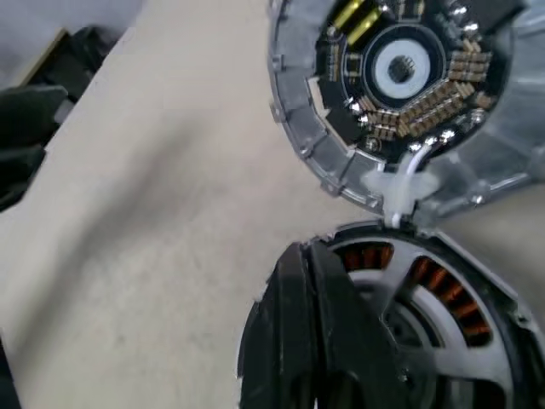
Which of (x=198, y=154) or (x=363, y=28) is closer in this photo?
(x=363, y=28)

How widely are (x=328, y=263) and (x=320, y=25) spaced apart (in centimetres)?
6.8

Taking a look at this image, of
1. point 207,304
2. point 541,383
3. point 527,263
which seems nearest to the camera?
point 541,383

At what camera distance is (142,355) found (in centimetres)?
18.2

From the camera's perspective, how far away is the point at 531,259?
0.338ft

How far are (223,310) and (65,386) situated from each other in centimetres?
12.6

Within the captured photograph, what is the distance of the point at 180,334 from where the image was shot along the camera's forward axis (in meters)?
0.175

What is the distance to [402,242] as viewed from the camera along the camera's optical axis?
8.8cm

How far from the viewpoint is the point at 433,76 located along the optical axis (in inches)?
3.39

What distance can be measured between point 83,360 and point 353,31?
23.3 centimetres

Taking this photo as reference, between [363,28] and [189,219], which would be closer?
[363,28]

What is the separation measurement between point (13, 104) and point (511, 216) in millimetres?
245

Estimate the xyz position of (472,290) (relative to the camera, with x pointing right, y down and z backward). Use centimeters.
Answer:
(4.8, 2.0, -7.8)

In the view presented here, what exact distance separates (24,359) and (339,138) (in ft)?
0.936

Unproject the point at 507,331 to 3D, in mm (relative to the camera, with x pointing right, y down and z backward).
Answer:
(53, 28, -74)

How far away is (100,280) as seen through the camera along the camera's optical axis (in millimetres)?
241

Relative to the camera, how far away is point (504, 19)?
0.071 metres

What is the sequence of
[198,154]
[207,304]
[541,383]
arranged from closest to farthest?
[541,383]
[207,304]
[198,154]

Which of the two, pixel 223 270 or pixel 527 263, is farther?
pixel 223 270

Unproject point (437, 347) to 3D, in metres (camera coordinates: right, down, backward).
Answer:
(0.042, 0.036, -0.083)

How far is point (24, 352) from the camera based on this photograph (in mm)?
254

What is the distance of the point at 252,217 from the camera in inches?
7.30

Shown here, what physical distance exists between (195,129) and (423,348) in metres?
0.228
